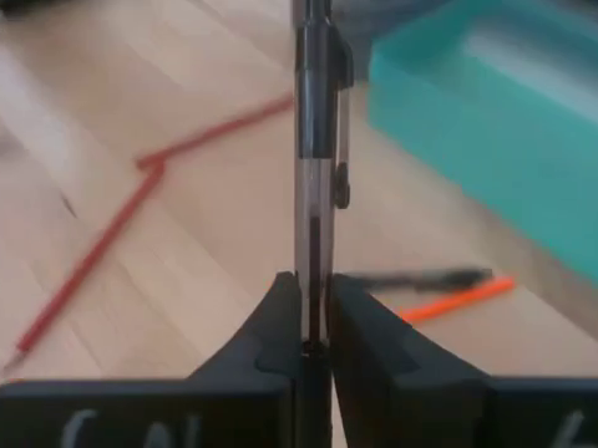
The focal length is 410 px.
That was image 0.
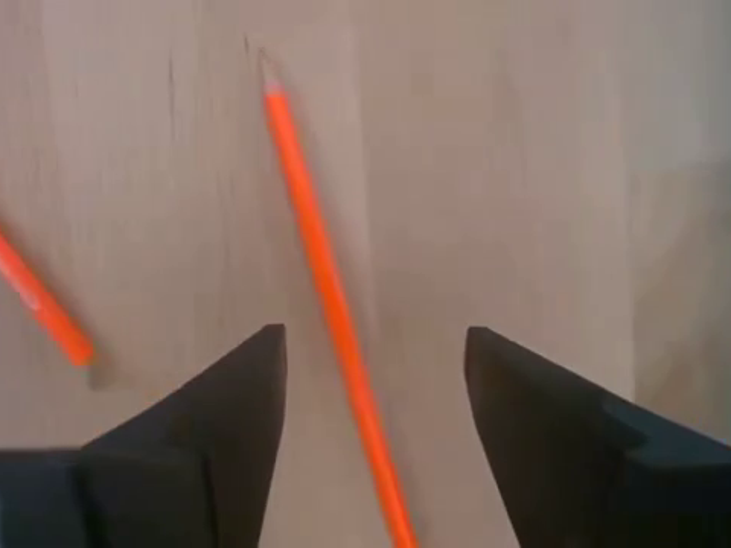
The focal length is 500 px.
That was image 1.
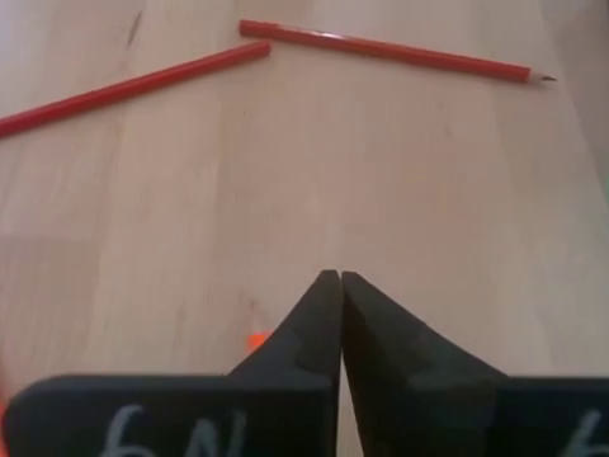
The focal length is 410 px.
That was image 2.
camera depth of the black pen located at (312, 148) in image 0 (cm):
9.6
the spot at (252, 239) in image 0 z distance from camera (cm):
29.0
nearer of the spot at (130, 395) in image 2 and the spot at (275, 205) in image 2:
spot at (130, 395) in image 2
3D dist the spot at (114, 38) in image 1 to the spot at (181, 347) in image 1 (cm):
9.8
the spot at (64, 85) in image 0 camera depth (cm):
36.5
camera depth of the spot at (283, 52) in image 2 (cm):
22.4
